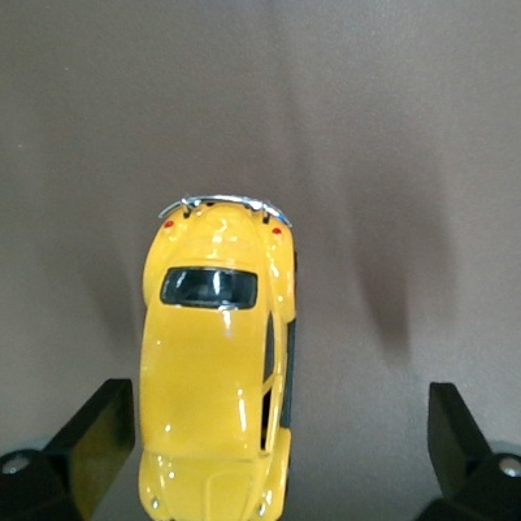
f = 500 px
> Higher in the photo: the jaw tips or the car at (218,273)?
The car at (218,273).
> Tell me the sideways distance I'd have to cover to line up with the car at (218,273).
Left by 1.6 cm.
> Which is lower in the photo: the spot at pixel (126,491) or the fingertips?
The spot at pixel (126,491).
